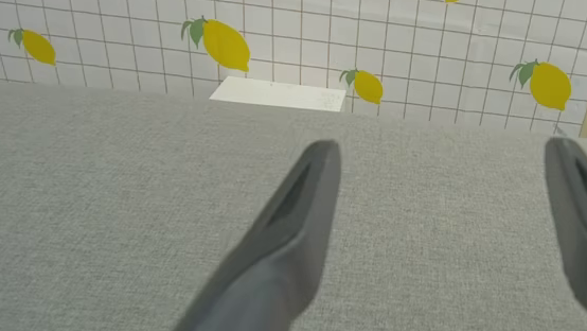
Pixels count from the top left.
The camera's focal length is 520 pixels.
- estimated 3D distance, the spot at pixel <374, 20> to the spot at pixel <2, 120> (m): 0.584
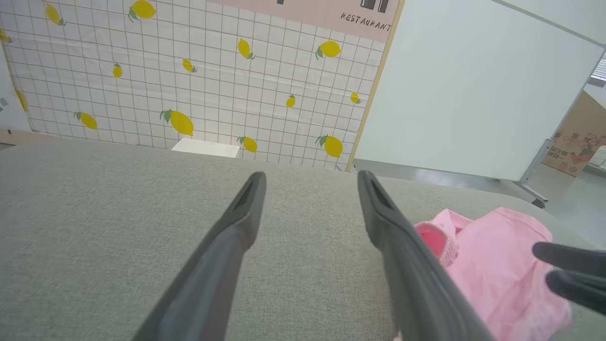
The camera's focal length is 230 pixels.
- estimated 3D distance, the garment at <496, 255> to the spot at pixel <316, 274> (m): 0.204
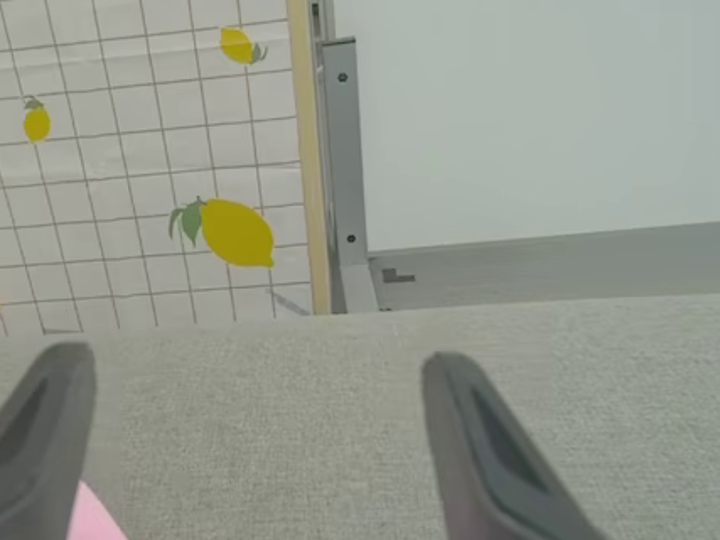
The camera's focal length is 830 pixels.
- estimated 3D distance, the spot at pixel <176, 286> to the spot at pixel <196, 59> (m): 0.264
